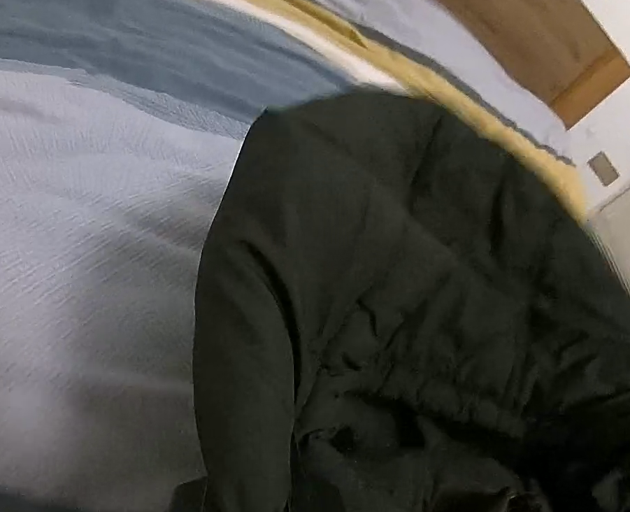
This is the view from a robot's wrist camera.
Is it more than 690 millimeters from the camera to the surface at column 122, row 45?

No.

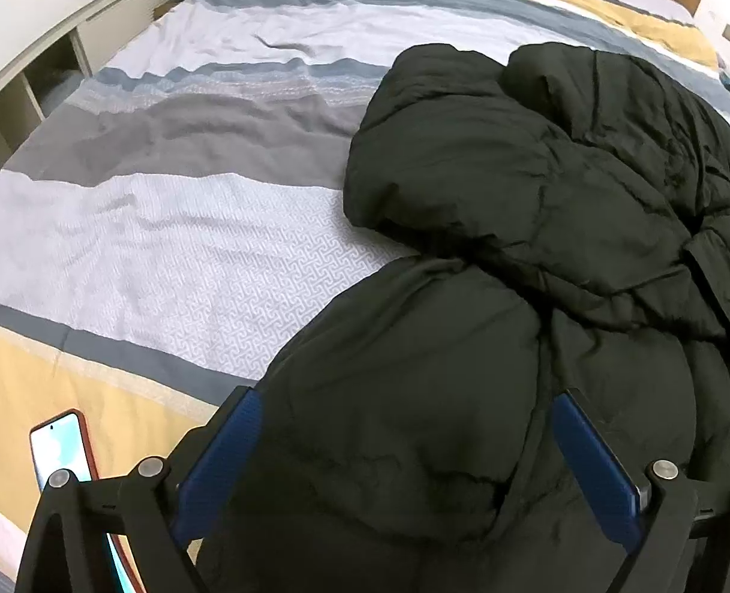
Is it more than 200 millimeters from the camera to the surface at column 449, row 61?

Yes.

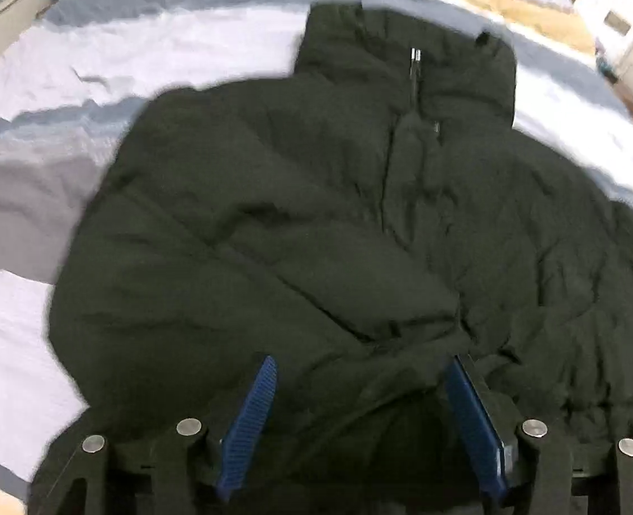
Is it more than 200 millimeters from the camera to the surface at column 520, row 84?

Yes.

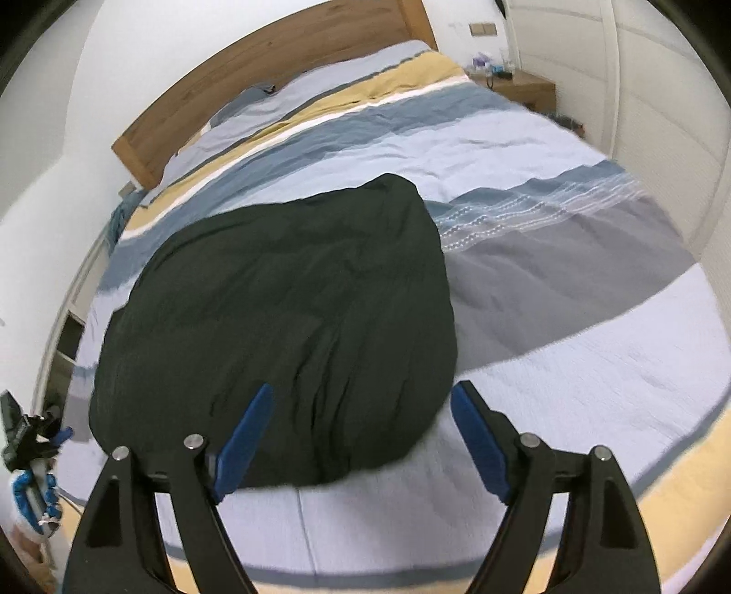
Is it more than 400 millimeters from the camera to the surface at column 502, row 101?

Yes.

